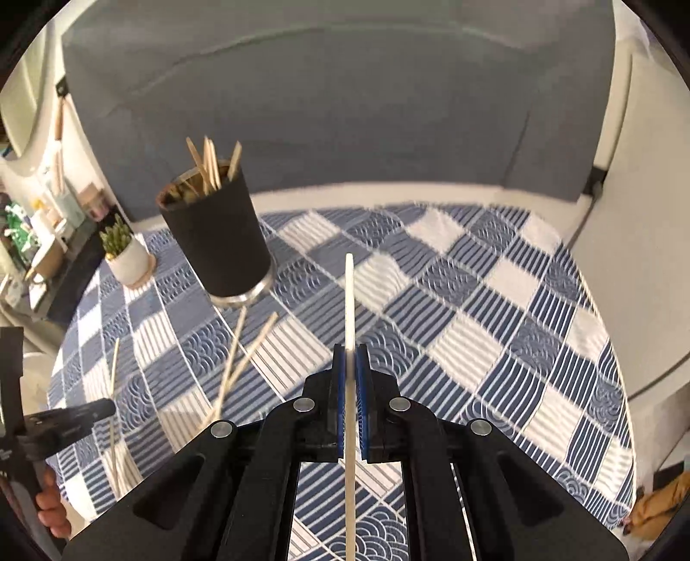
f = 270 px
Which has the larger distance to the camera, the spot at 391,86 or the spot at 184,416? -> The spot at 391,86.
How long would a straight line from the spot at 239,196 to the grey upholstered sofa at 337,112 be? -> Roughly 245 millimeters.
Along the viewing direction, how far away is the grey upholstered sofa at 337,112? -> Roughly 373 millimeters.
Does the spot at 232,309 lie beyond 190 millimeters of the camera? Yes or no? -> Yes.
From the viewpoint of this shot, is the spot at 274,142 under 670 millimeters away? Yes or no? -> Yes.
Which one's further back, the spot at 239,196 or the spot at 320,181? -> The spot at 320,181.
